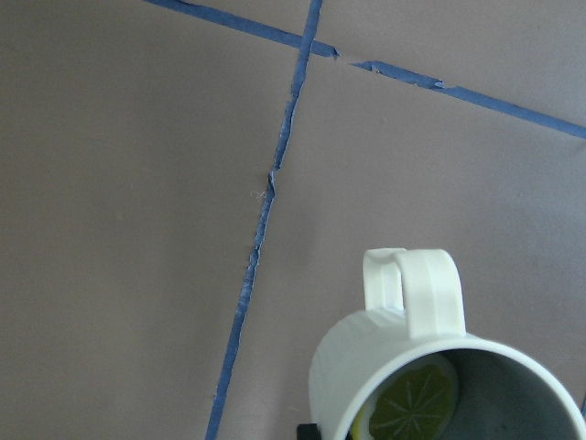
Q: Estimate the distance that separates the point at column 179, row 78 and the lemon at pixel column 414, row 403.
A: Approximately 27.7 cm.
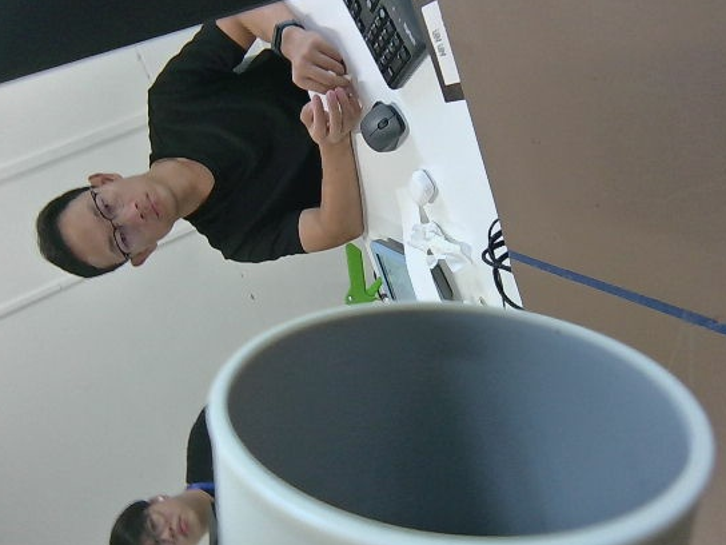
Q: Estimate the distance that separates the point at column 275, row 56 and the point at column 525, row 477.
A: Approximately 118.6 cm.
